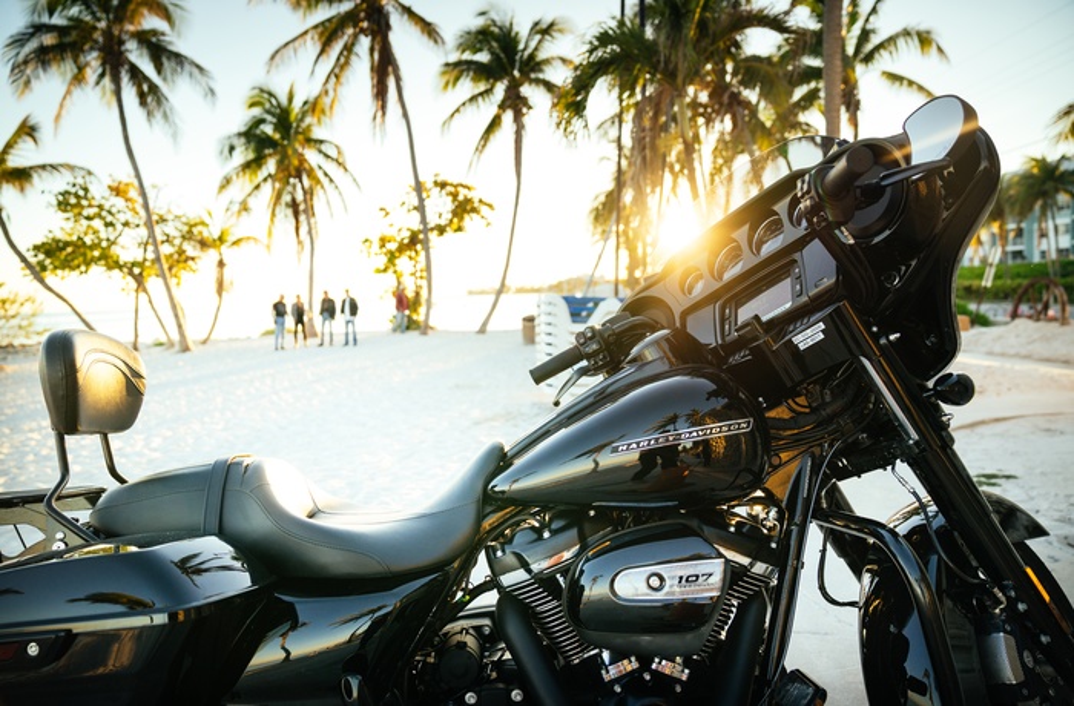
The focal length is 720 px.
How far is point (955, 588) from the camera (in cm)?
152.1
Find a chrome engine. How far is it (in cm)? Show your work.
Position in the image: (642, 588)
Edge pixels: (504, 591), (774, 582)
Apparent size = √((774 − 504)² + (591 − 582)²) = 270 px
Actual size ≈ 51.1 cm
Distance = focal length × actual size / apparent size = 720 × 51.1 / 270 = 136.3 cm
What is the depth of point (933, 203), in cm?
131.9
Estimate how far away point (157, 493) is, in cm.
155.8
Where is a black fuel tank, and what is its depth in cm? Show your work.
Position in the image: (645, 447)
Edge pixels: (491, 484), (764, 425)
Apparent size = √((764 − 491)² + (484 − 425)²) = 279 px
Actual size ≈ 52.2 cm
Distance = focal length × actual size / apparent size = 720 × 52.2 / 279 = 134.7 cm
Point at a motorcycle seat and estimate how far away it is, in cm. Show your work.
Position in the image: (301, 519)
Edge pixels: (95, 507), (479, 528)
Apparent size = √((479 − 95)² + (528 − 507)²) = 385 px
Actual size ≈ 79.7 cm
Distance = focal length × actual size / apparent size = 720 × 79.7 / 385 = 149.0 cm
